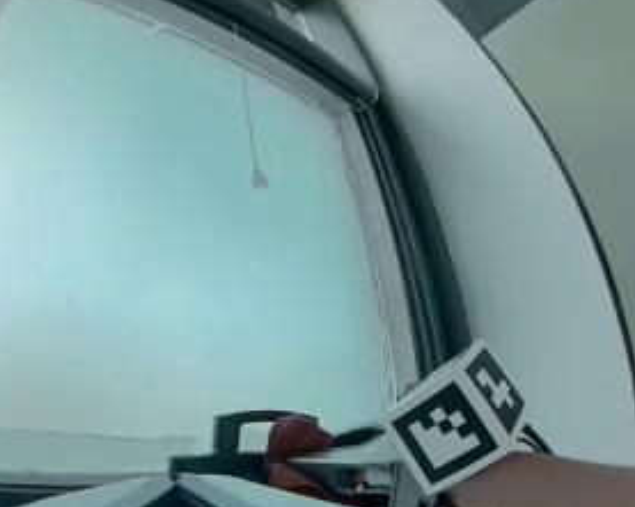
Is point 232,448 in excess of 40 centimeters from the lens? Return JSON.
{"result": false}
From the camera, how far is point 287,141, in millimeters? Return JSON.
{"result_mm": 678}
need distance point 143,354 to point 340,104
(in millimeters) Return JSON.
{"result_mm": 737}
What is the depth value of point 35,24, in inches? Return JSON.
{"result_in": 14.4}
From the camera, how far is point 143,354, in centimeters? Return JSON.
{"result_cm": 30.0}
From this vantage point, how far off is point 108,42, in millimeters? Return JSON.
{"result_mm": 456}
